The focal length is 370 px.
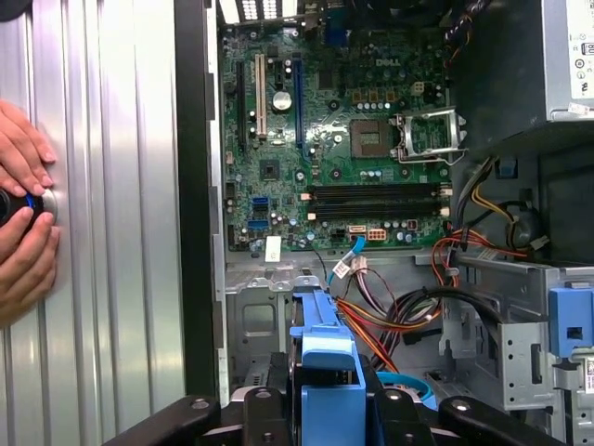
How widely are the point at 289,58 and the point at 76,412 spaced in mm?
466

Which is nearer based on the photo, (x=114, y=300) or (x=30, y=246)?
(x=30, y=246)

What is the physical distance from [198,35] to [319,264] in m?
0.253

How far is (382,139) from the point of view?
402mm

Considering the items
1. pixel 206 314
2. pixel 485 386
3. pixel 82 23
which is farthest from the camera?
pixel 82 23

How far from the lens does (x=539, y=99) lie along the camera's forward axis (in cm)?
26.9

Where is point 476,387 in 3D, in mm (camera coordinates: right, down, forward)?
(181, 161, 366)

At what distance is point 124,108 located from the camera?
1.362ft

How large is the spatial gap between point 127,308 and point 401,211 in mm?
326

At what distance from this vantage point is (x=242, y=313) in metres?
0.416

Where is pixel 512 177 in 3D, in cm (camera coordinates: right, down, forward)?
(24.6, -5.7, 41.5)

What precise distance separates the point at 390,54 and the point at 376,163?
0.121 metres

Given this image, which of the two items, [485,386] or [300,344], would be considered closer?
[300,344]

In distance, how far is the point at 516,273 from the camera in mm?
292

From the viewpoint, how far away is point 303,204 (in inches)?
15.82

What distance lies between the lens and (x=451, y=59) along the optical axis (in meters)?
0.400

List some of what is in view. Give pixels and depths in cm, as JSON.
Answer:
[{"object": "rail", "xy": [325, 372], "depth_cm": 12.4}]

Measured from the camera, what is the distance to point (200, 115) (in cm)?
24.1
